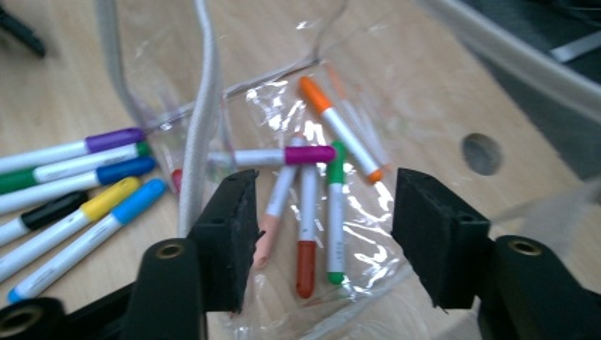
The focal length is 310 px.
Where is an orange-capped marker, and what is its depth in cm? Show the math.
Pixel: (312, 91)
Edge pixels: (302, 78), (379, 180)
Apparent size = sqrt((379 - 302)**2 + (180 - 78)**2) = 128 px
Actual size ~ 13.2 cm
Distance = focal length * actual size / apparent size = 310 * 13.2 / 128 = 32.0 cm
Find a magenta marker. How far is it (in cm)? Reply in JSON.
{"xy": [102, 142], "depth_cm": 27.2}
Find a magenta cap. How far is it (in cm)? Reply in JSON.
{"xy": [299, 155], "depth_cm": 28.1}
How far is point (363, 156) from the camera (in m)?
0.302
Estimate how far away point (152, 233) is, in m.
0.266
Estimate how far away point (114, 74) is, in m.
0.208
